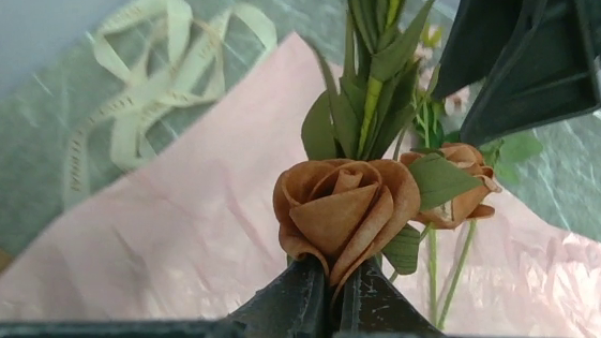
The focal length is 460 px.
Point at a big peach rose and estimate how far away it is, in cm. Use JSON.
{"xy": [346, 202], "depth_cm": 10.7}
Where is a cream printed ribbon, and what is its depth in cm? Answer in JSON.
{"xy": [154, 93], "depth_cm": 46.3}
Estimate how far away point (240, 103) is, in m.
0.491
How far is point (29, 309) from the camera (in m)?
0.331
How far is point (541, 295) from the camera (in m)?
0.493
